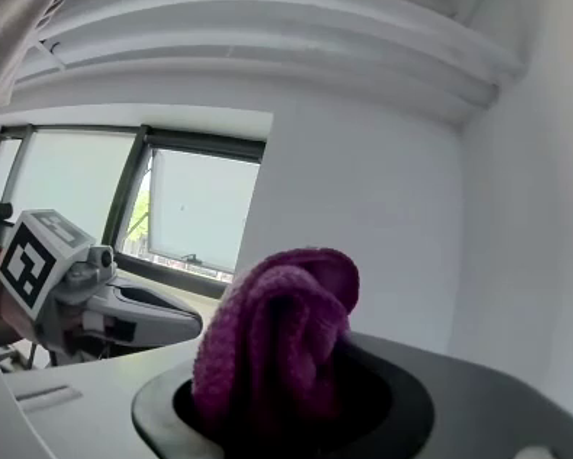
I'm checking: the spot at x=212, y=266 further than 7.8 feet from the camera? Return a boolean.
false
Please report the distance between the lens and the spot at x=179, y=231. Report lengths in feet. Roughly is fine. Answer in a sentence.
From the lens, the spot at x=179, y=231 is about 5 feet away.
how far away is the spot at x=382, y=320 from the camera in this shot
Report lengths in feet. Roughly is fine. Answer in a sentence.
From the look of it, the spot at x=382, y=320 is 3 feet from the camera.
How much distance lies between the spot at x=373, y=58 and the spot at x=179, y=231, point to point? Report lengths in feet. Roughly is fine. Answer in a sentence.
As the crow flies, the spot at x=373, y=58 to the spot at x=179, y=231 is 5 feet.
